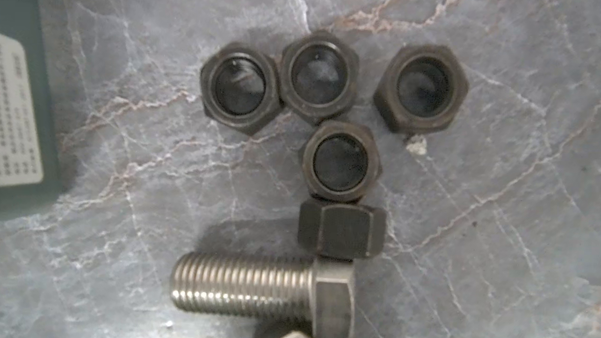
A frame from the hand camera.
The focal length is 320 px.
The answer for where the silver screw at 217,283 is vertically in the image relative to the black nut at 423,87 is down.
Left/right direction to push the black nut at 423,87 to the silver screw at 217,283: left.
